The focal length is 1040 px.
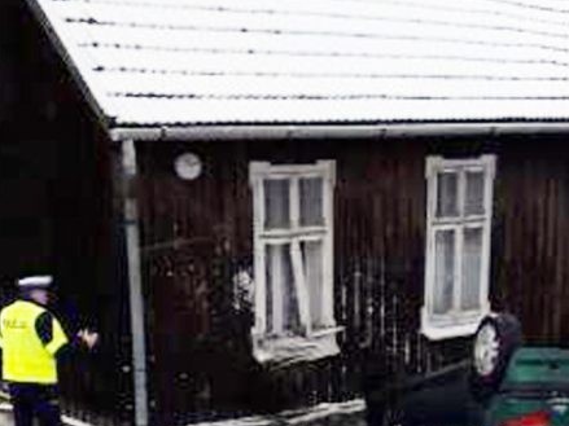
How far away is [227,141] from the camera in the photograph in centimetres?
894

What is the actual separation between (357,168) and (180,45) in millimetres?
1990

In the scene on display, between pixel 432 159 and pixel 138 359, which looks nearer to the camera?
pixel 138 359

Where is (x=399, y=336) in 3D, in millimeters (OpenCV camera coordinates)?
(1131, 1208, 10140)

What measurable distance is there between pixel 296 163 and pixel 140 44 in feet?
5.63

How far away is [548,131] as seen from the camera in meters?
10.4

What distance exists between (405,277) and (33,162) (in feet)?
12.1

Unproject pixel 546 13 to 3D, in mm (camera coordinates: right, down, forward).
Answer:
(3217, -2453, 12698)

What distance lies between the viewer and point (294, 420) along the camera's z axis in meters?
9.37

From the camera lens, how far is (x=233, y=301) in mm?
9126

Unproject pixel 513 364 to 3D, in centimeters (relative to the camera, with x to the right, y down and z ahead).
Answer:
(162, 107, 726)

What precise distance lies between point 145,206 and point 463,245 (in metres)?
3.60

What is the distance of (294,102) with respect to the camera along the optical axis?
29.8ft

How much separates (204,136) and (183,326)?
1648 millimetres

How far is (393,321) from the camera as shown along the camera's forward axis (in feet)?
33.1

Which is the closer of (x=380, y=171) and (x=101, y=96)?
(x=101, y=96)

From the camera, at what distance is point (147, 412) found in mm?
8549

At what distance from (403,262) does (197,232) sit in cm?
228

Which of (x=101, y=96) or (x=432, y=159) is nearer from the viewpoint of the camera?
(x=101, y=96)

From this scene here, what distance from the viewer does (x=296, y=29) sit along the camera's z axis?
33.0ft

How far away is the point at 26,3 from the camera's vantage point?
29.9 feet
